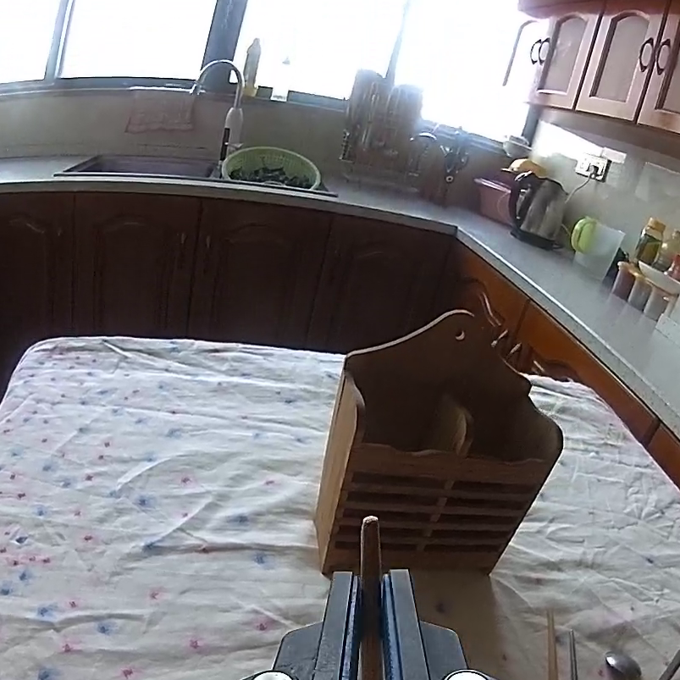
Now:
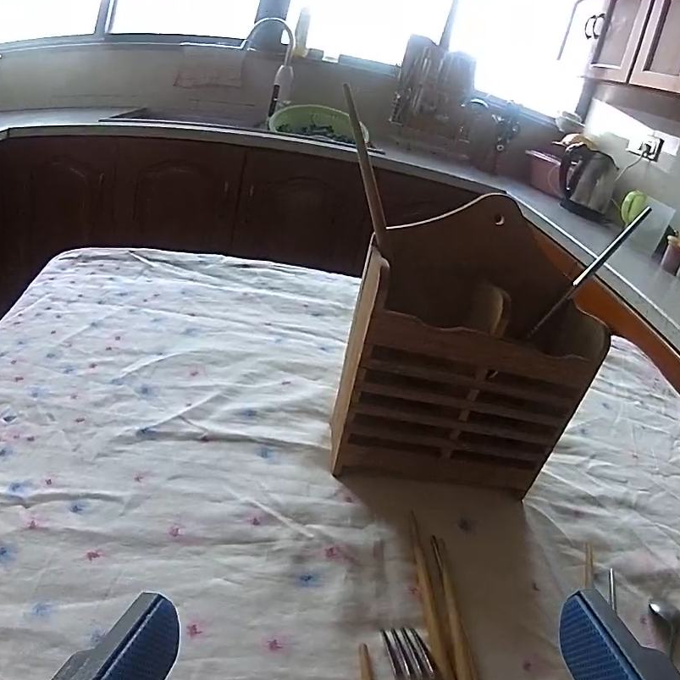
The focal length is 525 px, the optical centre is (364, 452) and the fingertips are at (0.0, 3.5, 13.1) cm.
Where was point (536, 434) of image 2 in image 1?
[499, 524]
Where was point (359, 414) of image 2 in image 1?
[343, 526]
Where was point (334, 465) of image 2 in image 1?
[322, 564]
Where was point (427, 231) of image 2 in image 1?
[393, 353]
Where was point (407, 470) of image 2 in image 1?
[387, 563]
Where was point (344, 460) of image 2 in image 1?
[331, 561]
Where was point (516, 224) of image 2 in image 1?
[474, 335]
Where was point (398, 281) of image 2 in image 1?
[370, 400]
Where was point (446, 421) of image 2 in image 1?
[420, 523]
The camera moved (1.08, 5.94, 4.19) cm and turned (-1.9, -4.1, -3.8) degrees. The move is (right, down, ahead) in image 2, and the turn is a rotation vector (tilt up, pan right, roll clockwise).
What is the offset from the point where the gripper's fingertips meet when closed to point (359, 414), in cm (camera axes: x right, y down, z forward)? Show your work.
Same point in image 1: (343, 526)
Lens distortion: small
Without the rotation = (343, 526) rotated by (1.9, 4.1, 3.8) degrees = (376, 508)
Shift in y = 508 - 414 = 94 px
Pixels from centre = 508 - 452 = 56 px
Depth = (focal length * move down - pixels from centre * move ahead) / shift = (525 * 5.94 - 56 * 4.19) / 94 = (3118.5 - 234.64) / 94 = 2883.86 / 94 = 30.7 cm
Right of the camera = (x - centre x) * depth / focal length = (359 - 364) * 30.7 / 525 = -0.3 cm
Down from the camera = (y - centre y) * depth / focal length = (414 - 452) * 30.7 / 525 = -2.2 cm
From the fingertips = (right, down, depth) - fingertips = (-0.3, -2.2, 30.7) - (0.0, 3.5, 13.1) = (-0.3, -5.7, 17.6) cm
If I closed now, would that point be between the fingertips? no
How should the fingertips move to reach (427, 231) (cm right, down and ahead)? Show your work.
Same point in image 1: (393, 353)
Lens distortion: too large to triangulate
Depth ~ 29.9 cm
Right of the camera ~ 3.9 cm
Down from the camera ~ -13.5 cm
From the fingertips = (right, down, depth) - fingertips = (3.9, -13.5, 29.9) - (0.0, 3.5, 13.1) = (3.9, -17.0, 16.8) cm
If I closed now, would that point be between the fingertips? no
